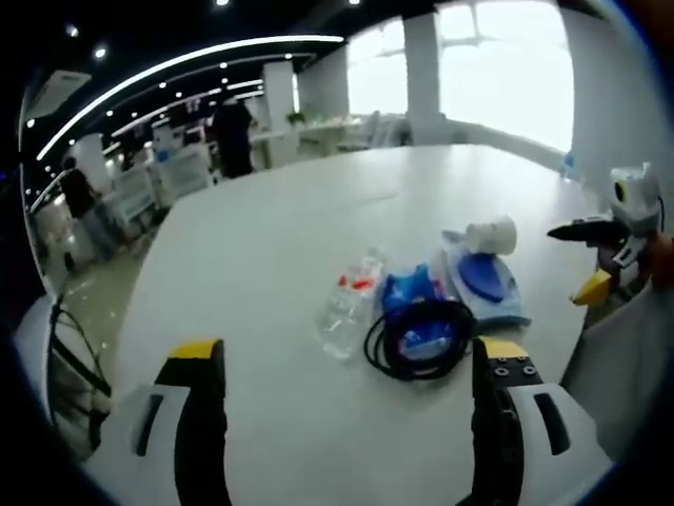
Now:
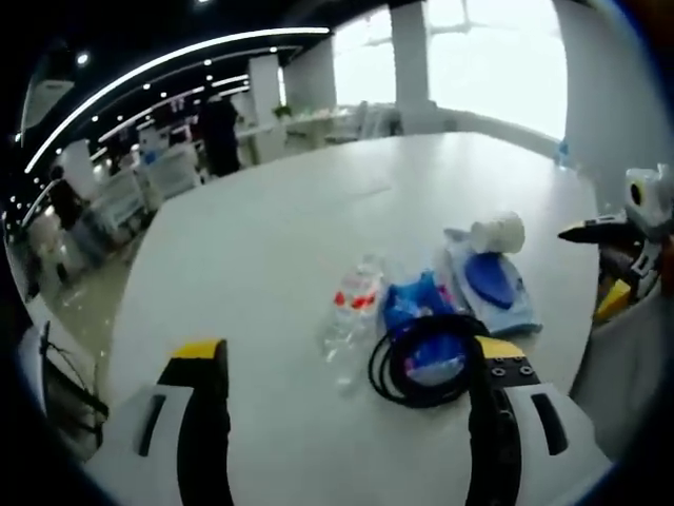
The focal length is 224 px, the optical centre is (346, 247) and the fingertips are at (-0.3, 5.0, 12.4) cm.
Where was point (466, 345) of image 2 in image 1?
[453, 328]
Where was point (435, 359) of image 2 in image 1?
[426, 339]
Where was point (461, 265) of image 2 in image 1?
[456, 263]
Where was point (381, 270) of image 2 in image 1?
[381, 262]
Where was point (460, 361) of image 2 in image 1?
[447, 340]
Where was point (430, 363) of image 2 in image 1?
[421, 342]
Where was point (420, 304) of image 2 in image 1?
[415, 293]
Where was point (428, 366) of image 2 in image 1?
[419, 345]
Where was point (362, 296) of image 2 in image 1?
[362, 280]
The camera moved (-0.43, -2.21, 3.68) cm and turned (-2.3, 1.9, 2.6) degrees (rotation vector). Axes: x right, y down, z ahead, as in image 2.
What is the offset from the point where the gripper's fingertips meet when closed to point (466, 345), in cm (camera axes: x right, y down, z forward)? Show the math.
Same point in image 1: (453, 328)
Lens distortion: too large to triangulate
Estimated depth ≈ 18.3 cm
Right of the camera ≈ 11.8 cm
Down from the camera ≈ 9.6 cm
From the fingertips = (right, down, depth) - fingertips = (11.8, 9.6, 18.3) - (-0.3, 5.0, 12.4) = (12.1, 4.6, 5.9) cm
Would closing now pinch that exact spot? no
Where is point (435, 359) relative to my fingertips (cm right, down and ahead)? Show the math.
Same point in image 1: (426, 339)
Lens distortion: too large to triangulate
Estimated depth ≈ 18.9 cm
Right of the camera ≈ 8.8 cm
Down from the camera ≈ 11.1 cm
From the fingertips = (right, down, depth) - fingertips = (8.8, 11.1, 18.9) - (-0.3, 5.0, 12.4) = (9.1, 6.1, 6.5) cm
Would closing now pinch that exact spot? no
